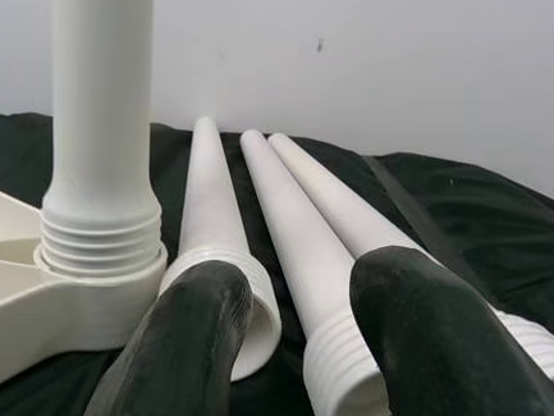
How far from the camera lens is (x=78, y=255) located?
0.203 meters

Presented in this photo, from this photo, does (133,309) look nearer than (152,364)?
No

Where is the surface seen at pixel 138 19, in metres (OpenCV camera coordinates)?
(-0.053, -0.072, 0.197)

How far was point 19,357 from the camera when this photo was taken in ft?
0.621

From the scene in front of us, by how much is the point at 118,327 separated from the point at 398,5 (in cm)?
45.2

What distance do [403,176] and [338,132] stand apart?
0.101 m

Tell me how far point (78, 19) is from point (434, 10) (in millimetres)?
435

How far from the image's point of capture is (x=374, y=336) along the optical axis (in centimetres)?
9.1

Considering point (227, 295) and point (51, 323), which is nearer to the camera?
point (227, 295)

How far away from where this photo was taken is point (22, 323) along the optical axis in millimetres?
188

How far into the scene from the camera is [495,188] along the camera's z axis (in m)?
0.484

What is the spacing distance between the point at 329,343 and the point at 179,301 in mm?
101

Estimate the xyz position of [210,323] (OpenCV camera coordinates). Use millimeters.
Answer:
(-9, 16, 72)

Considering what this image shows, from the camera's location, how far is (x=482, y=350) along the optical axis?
0.209 ft

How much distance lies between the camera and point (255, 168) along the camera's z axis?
1.315 feet

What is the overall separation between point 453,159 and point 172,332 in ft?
1.808

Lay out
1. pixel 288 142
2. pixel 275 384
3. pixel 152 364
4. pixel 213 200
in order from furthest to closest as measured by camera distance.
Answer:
pixel 288 142
pixel 213 200
pixel 275 384
pixel 152 364

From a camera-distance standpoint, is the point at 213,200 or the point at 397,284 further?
the point at 213,200

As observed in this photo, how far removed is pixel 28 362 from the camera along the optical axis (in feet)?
0.633

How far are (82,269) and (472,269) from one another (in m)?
0.222

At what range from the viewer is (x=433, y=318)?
0.071 meters

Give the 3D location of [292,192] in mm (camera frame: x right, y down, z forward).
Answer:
(10, -10, 329)

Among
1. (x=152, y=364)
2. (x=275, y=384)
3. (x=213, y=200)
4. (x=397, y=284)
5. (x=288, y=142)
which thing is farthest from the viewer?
(x=288, y=142)
